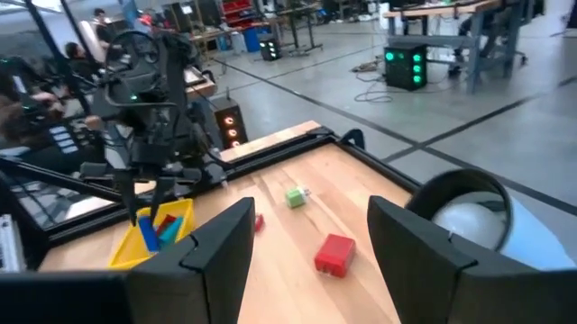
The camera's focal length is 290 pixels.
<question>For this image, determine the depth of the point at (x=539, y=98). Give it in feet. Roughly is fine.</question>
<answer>9 ft</answer>
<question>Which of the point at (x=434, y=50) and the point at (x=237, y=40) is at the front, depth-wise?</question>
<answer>the point at (x=434, y=50)</answer>
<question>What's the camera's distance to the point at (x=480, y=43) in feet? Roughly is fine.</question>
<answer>9 ft</answer>
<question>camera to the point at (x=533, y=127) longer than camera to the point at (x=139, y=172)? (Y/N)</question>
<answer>Y</answer>
